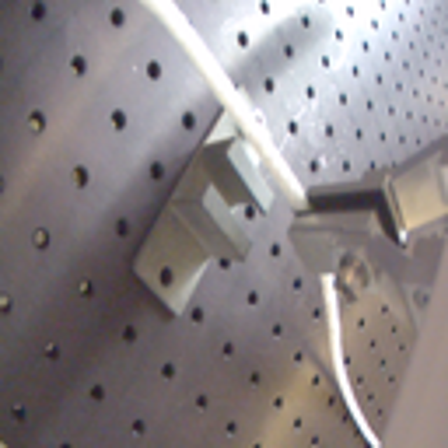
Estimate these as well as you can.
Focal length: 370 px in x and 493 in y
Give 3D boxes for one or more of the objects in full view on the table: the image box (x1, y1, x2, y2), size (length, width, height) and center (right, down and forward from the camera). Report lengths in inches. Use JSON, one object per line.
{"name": "metal bracket", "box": [133, 116, 273, 315], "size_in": [2.8, 1.2, 1.1], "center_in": [-0.2, -0.2, 6.4]}

